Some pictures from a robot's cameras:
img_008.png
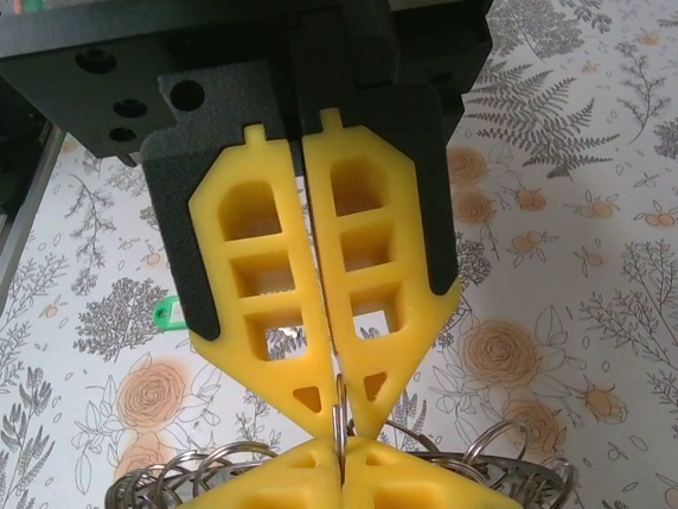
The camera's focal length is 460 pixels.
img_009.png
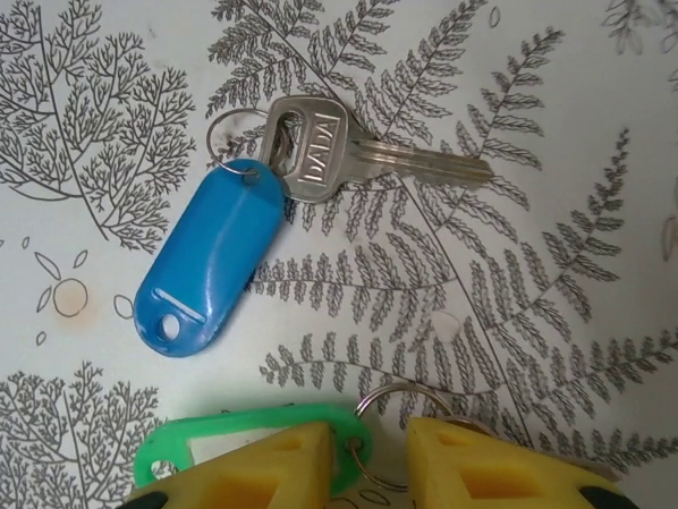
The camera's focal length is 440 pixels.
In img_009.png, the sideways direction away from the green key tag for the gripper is right.
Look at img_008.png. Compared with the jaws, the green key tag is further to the left in the image.
